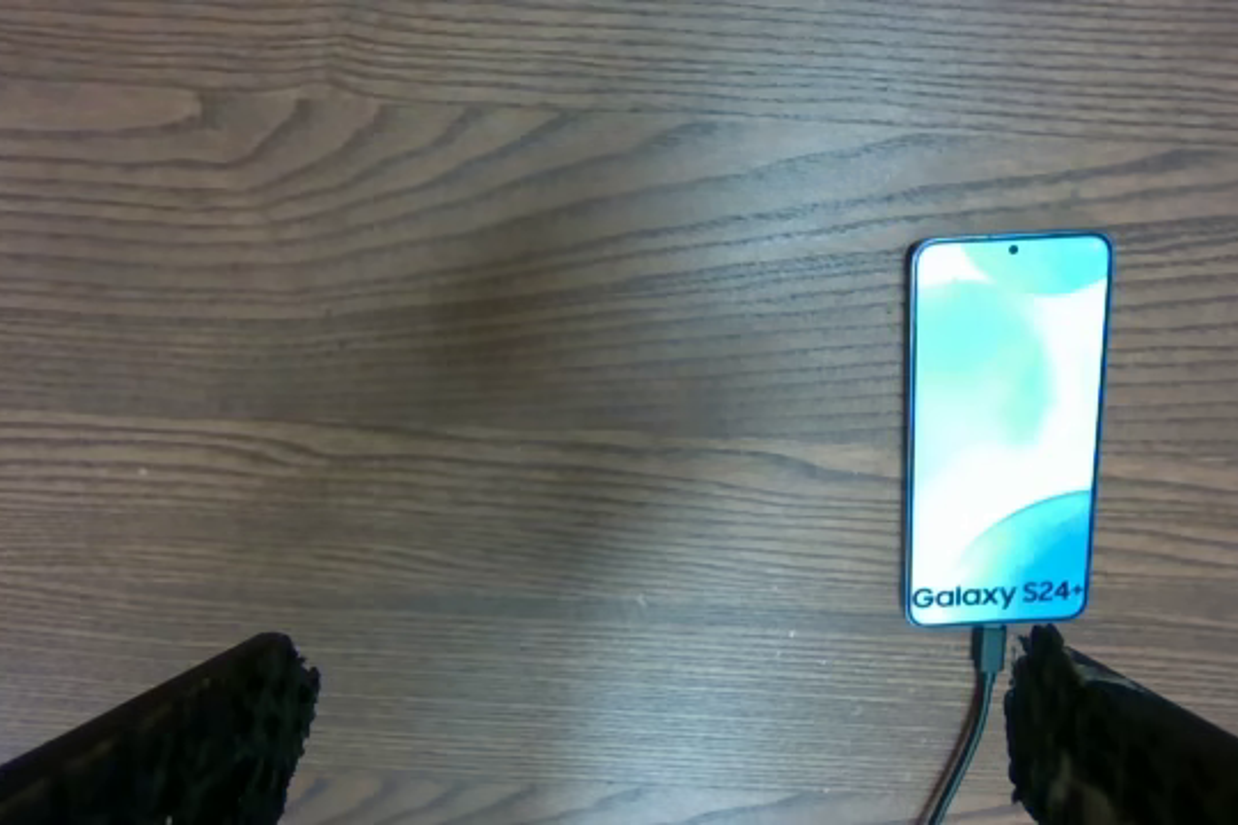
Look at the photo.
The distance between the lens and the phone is 27.7 cm.
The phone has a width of 7.5 cm.
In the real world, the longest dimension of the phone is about 15.5 cm.
